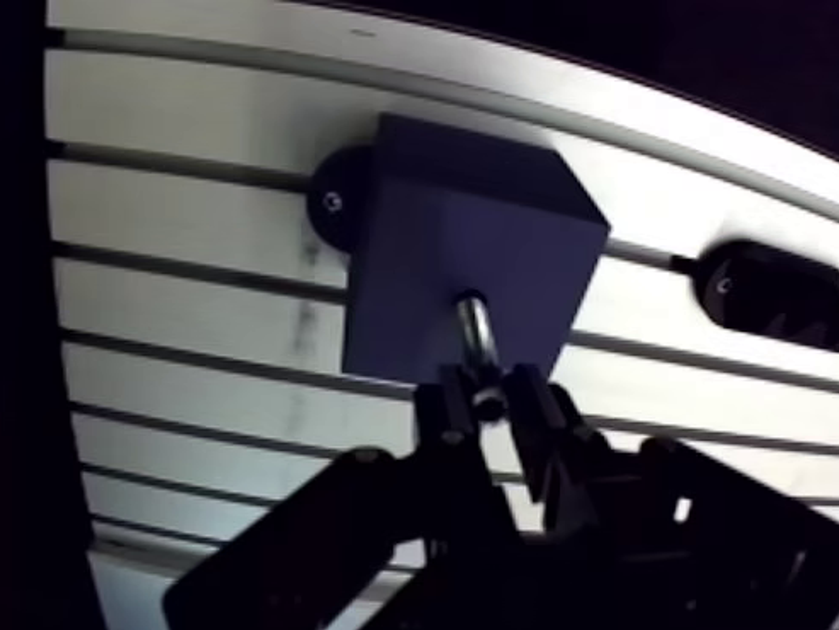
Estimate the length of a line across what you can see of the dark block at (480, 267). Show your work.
True size ≈ 7.4 cm
Edges: (362, 242), (583, 289)
Apparent size = sqrt((583 - 362)^2 + (289 - 242)^2) = 226 px
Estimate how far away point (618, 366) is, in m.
0.32
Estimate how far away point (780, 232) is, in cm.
26.8
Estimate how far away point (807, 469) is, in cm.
36.3
